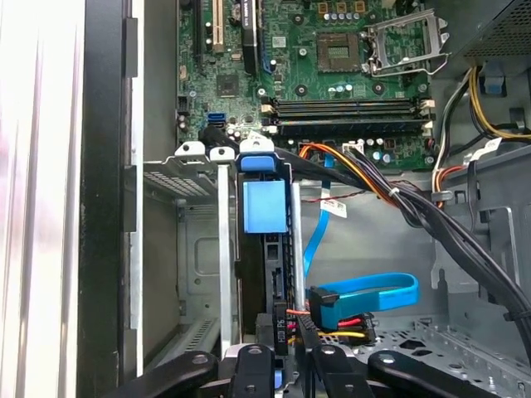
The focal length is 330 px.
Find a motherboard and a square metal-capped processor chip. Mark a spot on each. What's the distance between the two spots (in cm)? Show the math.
Motherboard: at (292, 72), depth ~ 32.6 cm
Square metal-capped processor chip: at (338, 49), depth ~ 32.7 cm
Offset in the image plane ~ 5.2 cm
Depth offset = 32.7 - 32.6 = 0.1 cm
Total distance = sqrt(offset in the image plane**2 + depth offset**2) = sqrt(5.2**2 + 0.1**2) = 5.2 cm
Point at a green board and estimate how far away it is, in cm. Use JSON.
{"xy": [294, 28], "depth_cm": 33.1}
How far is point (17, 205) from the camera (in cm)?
33.5
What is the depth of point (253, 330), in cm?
16.8
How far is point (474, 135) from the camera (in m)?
0.322
